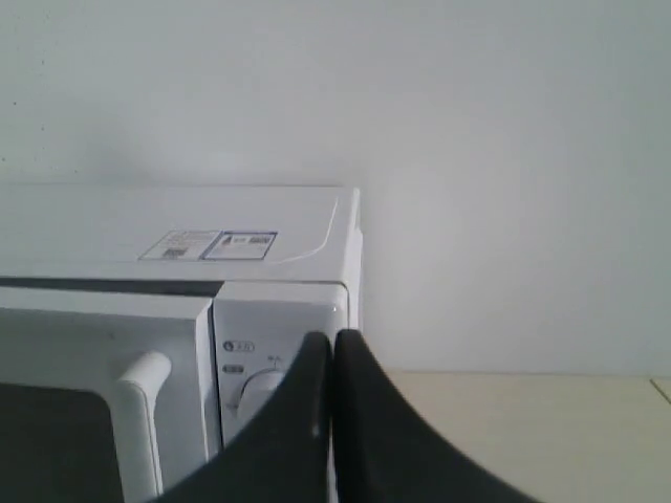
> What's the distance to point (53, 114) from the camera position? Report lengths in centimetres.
about 60.4 centimetres
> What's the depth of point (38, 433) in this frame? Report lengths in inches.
about 13.9 inches
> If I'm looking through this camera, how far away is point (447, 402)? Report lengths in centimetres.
about 61.3 centimetres
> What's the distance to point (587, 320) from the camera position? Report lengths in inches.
about 24.8 inches
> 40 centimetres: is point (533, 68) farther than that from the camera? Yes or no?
yes
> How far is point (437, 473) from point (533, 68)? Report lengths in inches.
about 21.8 inches
